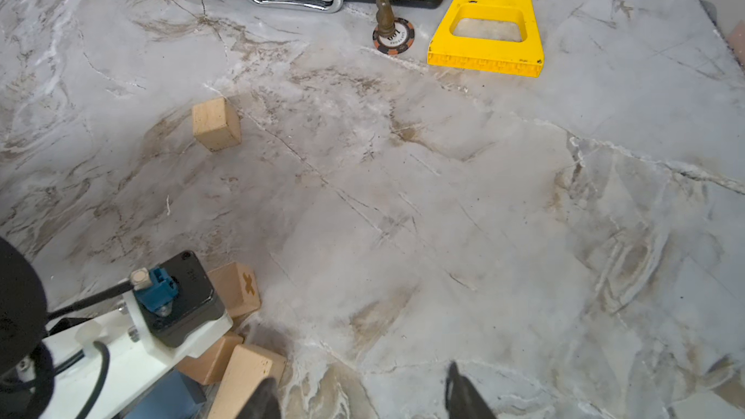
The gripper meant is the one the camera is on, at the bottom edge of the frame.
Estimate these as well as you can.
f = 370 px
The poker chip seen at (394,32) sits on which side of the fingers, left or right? right
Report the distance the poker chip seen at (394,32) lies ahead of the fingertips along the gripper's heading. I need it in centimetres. 30.8
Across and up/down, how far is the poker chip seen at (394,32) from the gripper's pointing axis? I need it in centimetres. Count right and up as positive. [2.5, 5.5]
